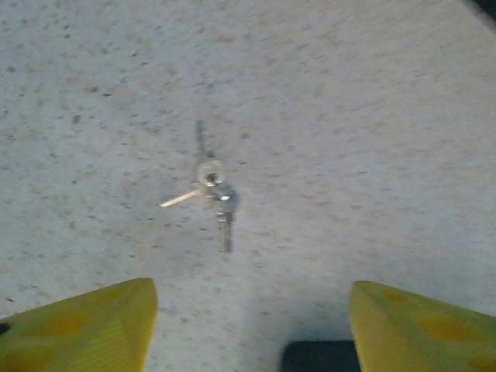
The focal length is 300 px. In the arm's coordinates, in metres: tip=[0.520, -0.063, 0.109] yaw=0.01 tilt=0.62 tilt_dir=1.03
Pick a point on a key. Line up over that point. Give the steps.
Key: at (215, 190)
Where the gripper would land: (198, 249)
Gap right in the image ≈ 0.009 m
Gap up in the image ≈ 0.036 m
Image right, in the arm's axes = (cos(yaw), sin(yaw)) = (cos(0.01), sin(0.01)) = (1.000, 0.010)
Image up, in the arm's axes = (-sin(yaw), cos(yaw)) = (-0.010, 1.000)
Move = gap right * image right + gap up * image up = 0.009 * (1.000, 0.010) + 0.036 * (-0.010, 1.000) = (0.009, 0.036) m
Target = tip + move = (0.520, -0.063) + (0.009, 0.036) = (0.529, -0.027) m
Distance to move = sqrt(0.009^2 + 0.036^2) = 0.037 m
Already lined up (within 0.02 m)? 0.037 >= 0.02, so no
